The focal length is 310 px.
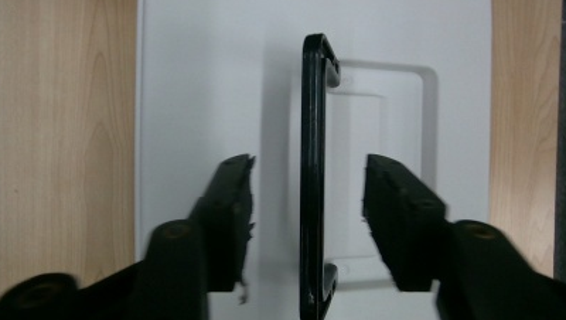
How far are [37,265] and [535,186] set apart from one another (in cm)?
49.5

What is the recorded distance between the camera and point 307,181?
9.1 centimetres

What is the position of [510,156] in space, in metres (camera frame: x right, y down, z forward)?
(0.247, -0.004, 0.331)

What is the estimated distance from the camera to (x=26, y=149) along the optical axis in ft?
0.83

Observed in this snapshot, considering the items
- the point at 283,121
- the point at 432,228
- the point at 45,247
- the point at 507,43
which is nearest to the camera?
the point at 432,228

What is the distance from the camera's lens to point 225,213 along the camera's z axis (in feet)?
0.23

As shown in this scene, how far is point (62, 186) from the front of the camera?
257 millimetres

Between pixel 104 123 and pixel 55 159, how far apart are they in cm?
4.8

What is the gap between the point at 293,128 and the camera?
0.504ft

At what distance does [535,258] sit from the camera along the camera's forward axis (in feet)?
1.11

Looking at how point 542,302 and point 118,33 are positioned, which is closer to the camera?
point 542,302

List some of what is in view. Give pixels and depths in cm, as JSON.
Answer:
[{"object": "black lid handle", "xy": [310, 184], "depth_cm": 9.1}]

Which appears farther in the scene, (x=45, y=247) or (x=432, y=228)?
(x=45, y=247)

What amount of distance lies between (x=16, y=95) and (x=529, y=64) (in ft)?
1.63

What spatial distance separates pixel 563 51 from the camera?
1.08m

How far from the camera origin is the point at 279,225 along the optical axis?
14.6cm

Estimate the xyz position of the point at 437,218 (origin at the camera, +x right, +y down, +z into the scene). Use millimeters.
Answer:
(36, 14, 71)

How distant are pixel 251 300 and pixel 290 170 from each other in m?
0.06
